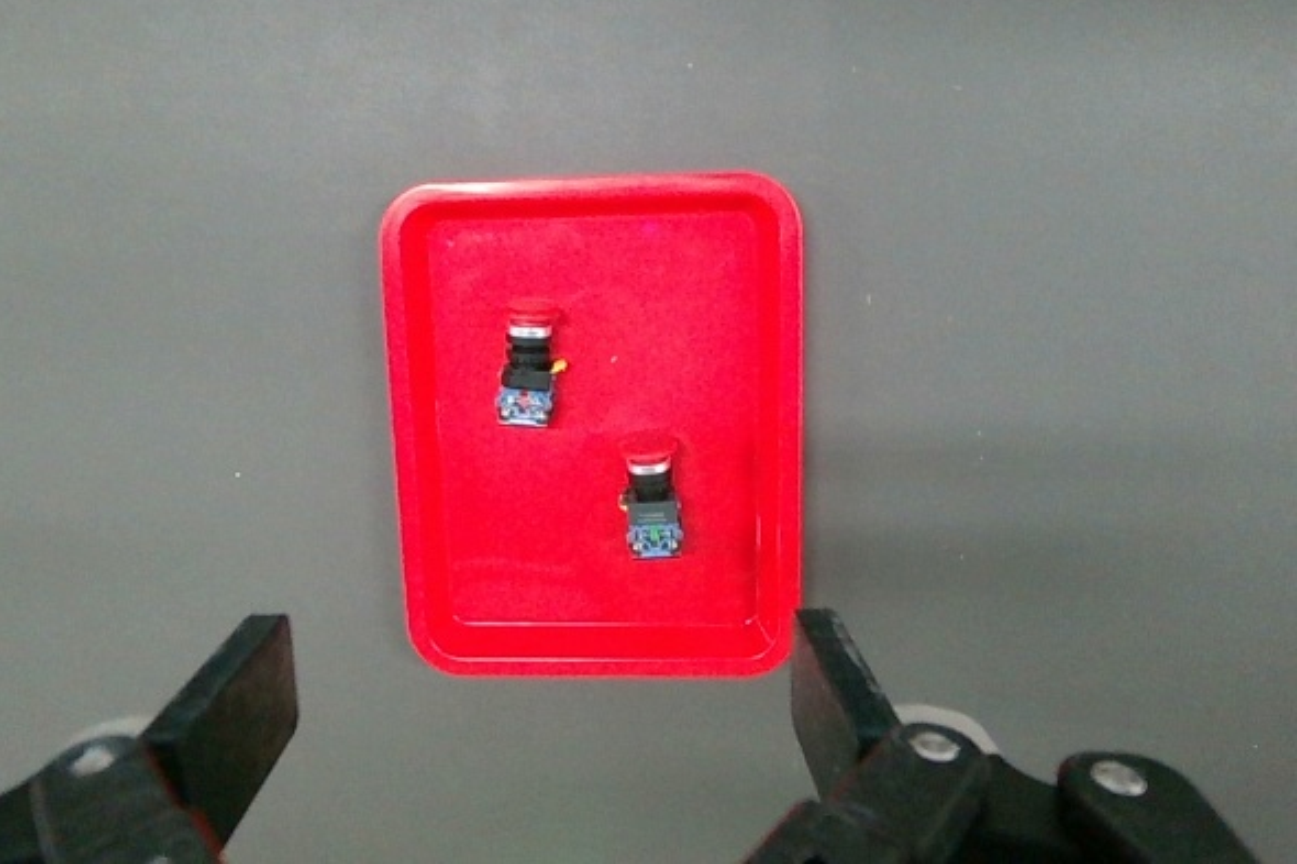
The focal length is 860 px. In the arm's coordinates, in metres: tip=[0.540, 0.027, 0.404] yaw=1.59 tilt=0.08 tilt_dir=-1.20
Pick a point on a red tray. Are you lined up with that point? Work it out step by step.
Red tray: at (431, 271)
Spot straight below the gripper: (633, 367)
Error right in the image ≈ -0.133 m
Error up in the image ≈ 0.066 m
Image right, in the arm's axes = (cos(yaw), sin(yaw)) = (cos(1.59), sin(1.59)) = (-0.019, 1.000)
Image up, in the arm's axes = (-sin(yaw), cos(yaw)) = (-1.000, -0.019)
Move = error right × image right + error up × image up = -0.133 × (-0.019, 1.000) + 0.066 × (-1.000, -0.019) = (-0.063, -0.134) m
Target = tip + move = (0.540, 0.027) + (-0.063, -0.134) = (0.477, -0.107) m
Length of the move = √((-0.063)² + (-0.134)²) = 0.148 m
Lined up (within 0.02 m)? 0.148 ≥ 0.02, so no
